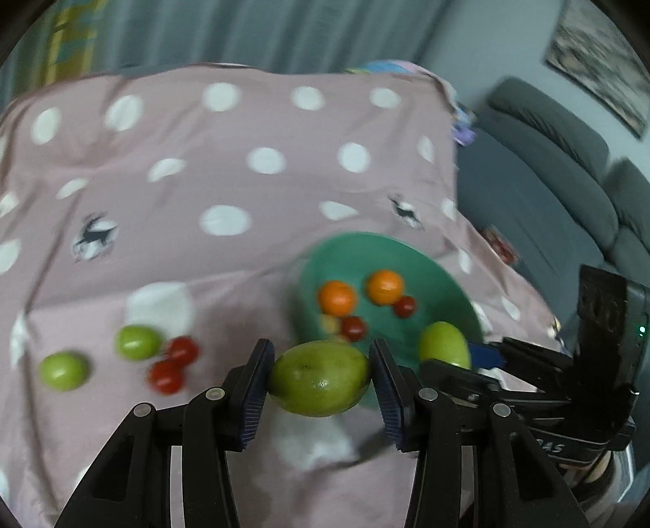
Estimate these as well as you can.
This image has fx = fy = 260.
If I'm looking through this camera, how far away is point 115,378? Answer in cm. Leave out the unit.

15.7

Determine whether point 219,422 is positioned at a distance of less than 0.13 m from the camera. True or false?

true

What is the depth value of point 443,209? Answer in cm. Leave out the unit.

62.5

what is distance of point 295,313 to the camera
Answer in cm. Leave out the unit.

25.0

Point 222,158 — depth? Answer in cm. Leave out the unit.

43.9

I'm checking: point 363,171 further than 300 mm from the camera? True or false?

true

